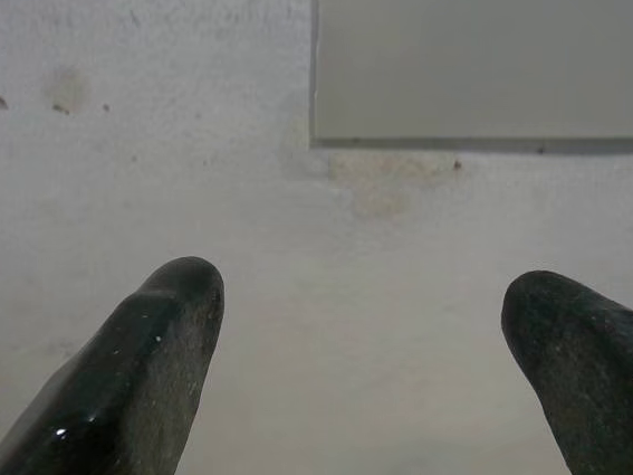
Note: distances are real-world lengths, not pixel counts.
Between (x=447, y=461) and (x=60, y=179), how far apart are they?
38.9 centimetres

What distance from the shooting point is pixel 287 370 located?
35.4 centimetres

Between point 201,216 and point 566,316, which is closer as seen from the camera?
point 566,316

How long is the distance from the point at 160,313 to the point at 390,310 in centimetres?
27.0

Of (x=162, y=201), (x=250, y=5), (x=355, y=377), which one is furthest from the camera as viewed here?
(x=355, y=377)

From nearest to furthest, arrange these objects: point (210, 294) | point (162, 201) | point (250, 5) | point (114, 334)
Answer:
1. point (114, 334)
2. point (210, 294)
3. point (250, 5)
4. point (162, 201)

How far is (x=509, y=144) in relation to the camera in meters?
0.269

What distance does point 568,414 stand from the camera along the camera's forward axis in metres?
0.076

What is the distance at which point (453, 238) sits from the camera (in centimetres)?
29.9

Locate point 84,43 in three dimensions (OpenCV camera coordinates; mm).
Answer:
(-125, -105, 249)

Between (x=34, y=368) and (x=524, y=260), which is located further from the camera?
(x=34, y=368)

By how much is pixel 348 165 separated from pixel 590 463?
0.222m

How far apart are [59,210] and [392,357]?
25.7cm

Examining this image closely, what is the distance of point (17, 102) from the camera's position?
265 millimetres

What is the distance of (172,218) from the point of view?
0.971ft

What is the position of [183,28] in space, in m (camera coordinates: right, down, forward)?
(-0.071, -0.111, 0.244)

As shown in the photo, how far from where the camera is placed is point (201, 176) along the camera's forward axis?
282mm

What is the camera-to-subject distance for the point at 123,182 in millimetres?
285

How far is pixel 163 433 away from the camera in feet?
0.229

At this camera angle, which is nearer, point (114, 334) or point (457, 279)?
point (114, 334)

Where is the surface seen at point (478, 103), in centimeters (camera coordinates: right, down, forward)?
(9.3, -7.7, 25.6)

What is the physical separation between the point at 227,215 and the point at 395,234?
111mm
